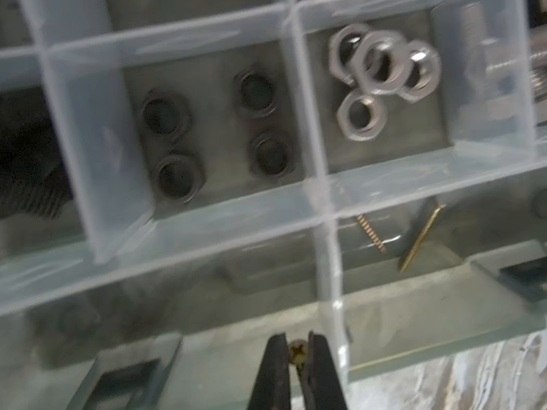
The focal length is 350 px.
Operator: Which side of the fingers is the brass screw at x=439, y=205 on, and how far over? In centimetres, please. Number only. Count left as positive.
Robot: -7.2
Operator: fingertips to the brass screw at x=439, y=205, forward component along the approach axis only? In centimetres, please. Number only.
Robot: 8.9
